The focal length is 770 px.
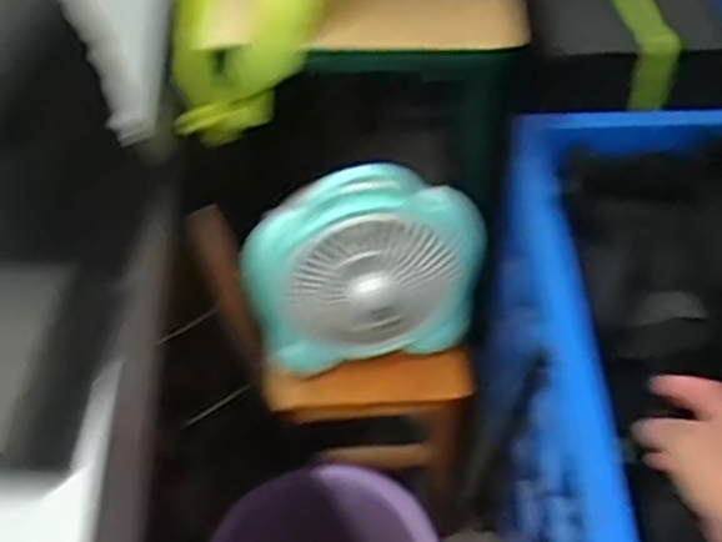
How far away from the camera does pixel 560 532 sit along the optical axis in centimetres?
83.4

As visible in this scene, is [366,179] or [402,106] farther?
[402,106]

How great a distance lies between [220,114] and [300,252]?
0.561ft

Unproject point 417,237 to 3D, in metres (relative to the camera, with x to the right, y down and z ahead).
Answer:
(0.058, -0.034, 0.785)

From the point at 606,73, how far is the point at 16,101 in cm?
71.4

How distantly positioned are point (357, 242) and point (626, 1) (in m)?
0.50

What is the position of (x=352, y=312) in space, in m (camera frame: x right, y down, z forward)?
(-0.009, 0.045, 0.820)

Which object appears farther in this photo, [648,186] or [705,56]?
[705,56]

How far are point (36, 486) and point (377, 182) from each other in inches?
16.33

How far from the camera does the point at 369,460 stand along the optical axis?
3.374 feet

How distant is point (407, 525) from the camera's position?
3.042ft

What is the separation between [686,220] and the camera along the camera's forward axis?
2.811ft

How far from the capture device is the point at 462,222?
79.8cm

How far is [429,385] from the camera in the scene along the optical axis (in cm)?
87.7

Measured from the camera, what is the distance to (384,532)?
0.93m

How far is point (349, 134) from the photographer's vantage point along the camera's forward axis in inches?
59.54

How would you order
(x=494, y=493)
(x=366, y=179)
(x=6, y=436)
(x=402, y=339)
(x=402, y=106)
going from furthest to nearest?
(x=402, y=106) > (x=494, y=493) > (x=402, y=339) > (x=366, y=179) > (x=6, y=436)

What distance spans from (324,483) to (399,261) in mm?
332

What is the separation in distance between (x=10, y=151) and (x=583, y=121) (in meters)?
0.63

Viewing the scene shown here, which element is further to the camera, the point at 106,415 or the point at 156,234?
the point at 156,234

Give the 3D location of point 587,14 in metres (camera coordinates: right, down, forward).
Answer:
(0.294, -0.333, 0.998)

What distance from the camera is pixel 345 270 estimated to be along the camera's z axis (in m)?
0.80

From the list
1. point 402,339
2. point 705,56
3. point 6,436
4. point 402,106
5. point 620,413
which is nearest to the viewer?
point 6,436
